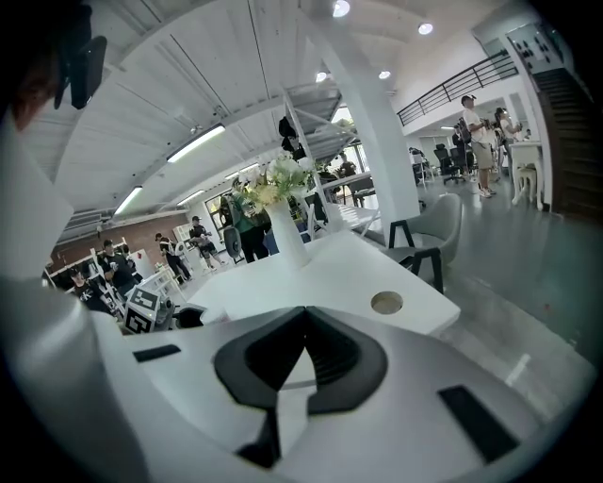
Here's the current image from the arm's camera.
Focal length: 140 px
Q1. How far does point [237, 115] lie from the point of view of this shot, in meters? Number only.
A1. 1.893

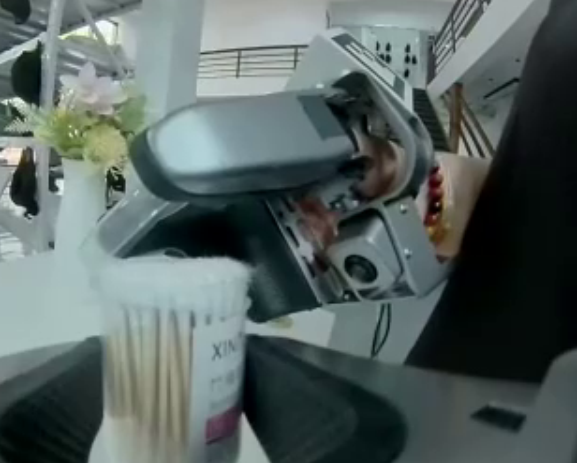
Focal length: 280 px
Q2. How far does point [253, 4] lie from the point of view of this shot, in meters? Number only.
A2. 5.485

